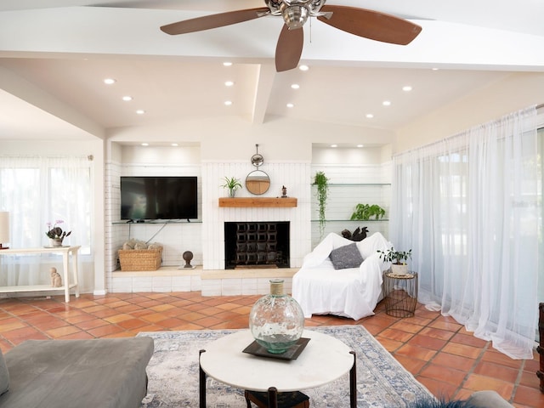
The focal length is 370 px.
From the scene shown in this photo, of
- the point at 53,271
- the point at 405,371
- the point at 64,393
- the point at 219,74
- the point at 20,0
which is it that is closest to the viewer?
the point at 64,393

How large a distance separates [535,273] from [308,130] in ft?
11.7

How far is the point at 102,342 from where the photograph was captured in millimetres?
2334

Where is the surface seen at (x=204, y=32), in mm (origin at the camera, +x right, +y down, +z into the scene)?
(-471, -1195, 2551)

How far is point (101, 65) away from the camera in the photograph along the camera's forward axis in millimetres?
3248

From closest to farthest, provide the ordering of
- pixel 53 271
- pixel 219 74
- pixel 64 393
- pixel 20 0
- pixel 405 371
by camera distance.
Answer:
pixel 64 393
pixel 20 0
pixel 405 371
pixel 219 74
pixel 53 271

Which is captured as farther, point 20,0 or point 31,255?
point 31,255

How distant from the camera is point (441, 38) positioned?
267 centimetres

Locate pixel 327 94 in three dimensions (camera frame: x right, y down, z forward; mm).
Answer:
(670, -1315, 4402)

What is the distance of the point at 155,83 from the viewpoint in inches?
152

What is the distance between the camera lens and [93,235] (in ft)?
17.5

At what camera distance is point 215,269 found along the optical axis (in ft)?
18.2

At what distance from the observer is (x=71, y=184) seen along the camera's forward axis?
5.38 metres

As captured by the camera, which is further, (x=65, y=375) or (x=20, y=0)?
(x=20, y=0)

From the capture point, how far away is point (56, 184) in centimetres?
535

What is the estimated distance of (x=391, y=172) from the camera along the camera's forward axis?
5.71m

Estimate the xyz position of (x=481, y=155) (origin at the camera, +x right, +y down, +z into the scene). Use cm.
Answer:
(204, -47, 356)

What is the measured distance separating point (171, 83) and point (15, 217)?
3.25 metres

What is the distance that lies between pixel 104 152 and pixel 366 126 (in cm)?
397

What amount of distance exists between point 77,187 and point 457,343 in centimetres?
522

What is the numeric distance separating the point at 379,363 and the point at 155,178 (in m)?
4.24

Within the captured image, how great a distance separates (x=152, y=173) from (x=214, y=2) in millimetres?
4029
